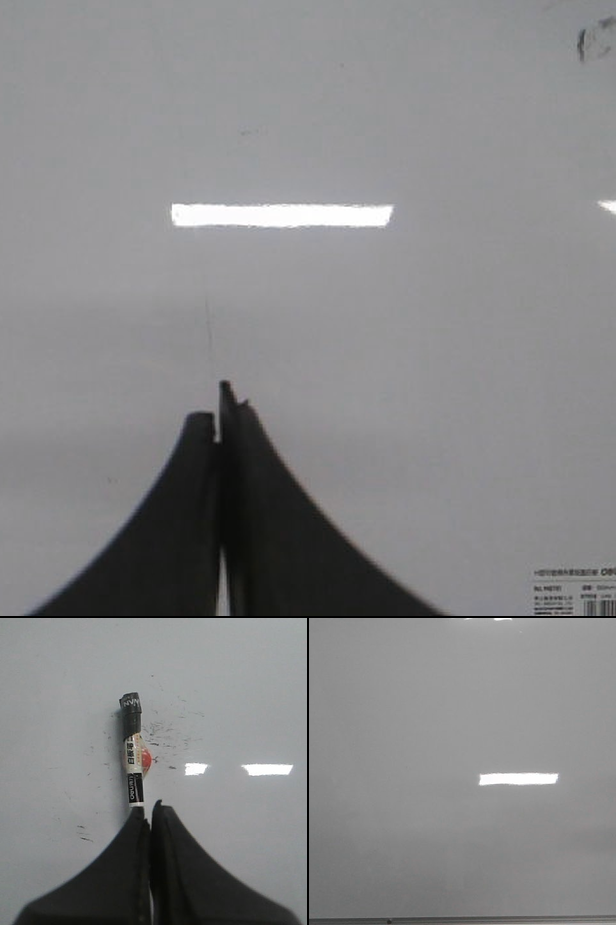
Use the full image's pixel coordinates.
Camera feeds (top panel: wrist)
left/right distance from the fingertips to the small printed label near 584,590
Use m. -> Around 0.158 meters to the right.
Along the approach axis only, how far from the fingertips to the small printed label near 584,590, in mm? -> 125 millimeters or so.
